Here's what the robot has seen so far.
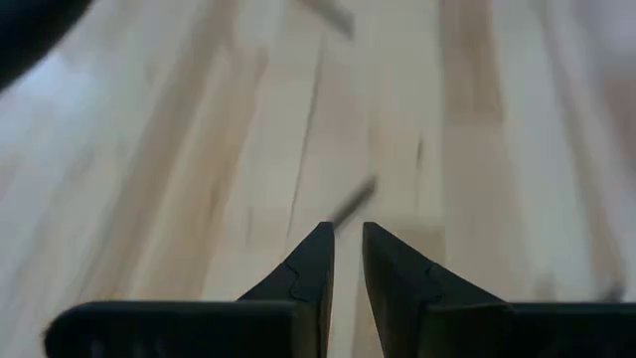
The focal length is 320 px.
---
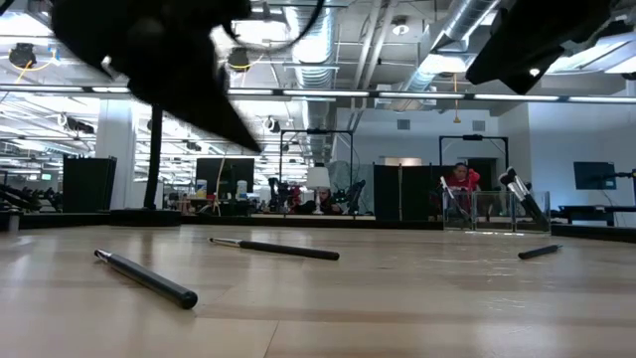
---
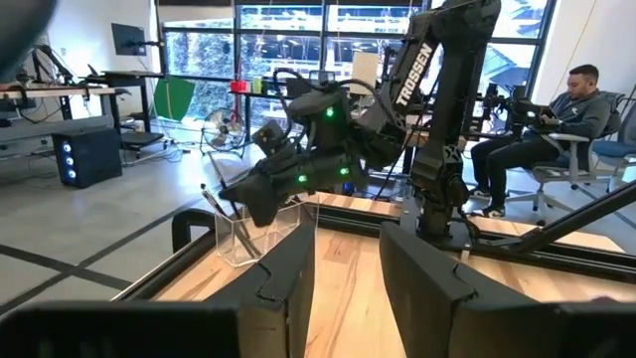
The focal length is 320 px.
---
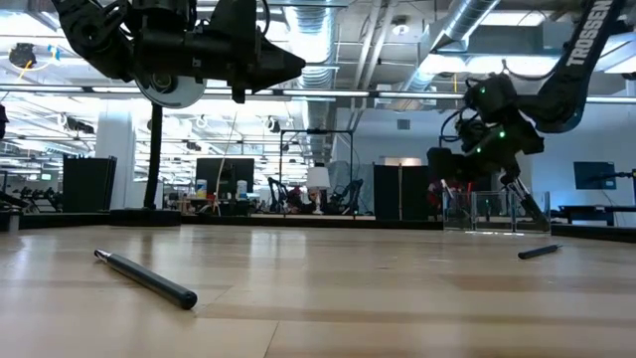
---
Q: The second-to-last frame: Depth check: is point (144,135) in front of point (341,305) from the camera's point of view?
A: No.
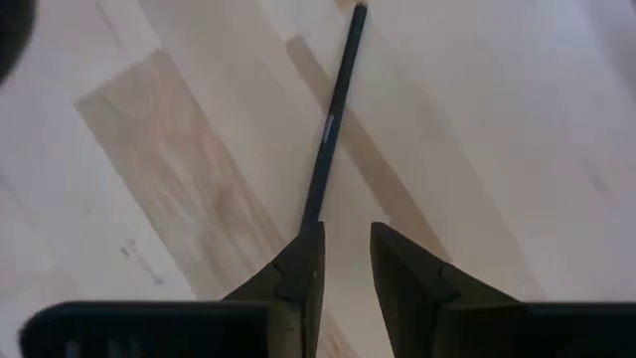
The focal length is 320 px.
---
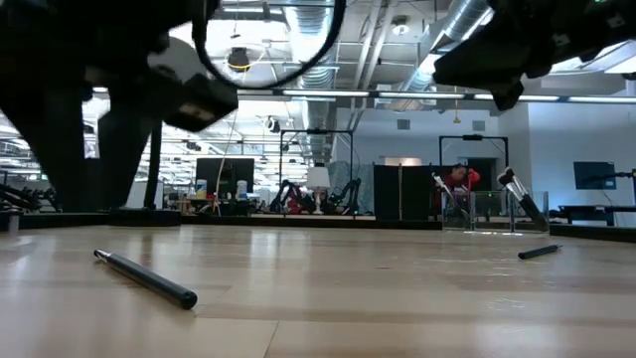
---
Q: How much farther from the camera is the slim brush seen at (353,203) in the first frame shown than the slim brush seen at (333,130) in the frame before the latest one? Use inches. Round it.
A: 2 inches.
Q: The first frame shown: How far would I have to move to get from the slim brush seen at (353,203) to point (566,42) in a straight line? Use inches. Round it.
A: Roughly 8 inches.
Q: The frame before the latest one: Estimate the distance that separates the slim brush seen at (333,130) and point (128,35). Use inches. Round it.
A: Roughly 4 inches.
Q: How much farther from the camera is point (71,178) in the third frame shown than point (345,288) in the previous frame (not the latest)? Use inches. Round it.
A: 107 inches.
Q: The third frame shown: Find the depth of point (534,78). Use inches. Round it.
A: Roughly 137 inches.
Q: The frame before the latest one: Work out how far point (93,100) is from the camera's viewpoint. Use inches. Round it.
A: Roughly 5 inches.
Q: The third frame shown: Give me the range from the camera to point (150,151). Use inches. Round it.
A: Roughly 156 inches.
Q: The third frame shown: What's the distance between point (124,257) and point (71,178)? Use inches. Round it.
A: Roughly 58 inches.
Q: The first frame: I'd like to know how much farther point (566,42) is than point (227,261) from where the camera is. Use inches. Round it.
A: Roughly 2 inches.
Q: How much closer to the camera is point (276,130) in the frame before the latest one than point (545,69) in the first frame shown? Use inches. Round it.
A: 3 inches.
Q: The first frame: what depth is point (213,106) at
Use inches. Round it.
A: Roughly 10 inches.
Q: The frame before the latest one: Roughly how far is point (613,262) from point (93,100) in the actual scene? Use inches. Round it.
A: Roughly 10 inches.
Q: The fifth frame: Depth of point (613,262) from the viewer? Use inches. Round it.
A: Roughly 6 inches.
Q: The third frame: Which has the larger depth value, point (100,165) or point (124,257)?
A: Point (100,165).
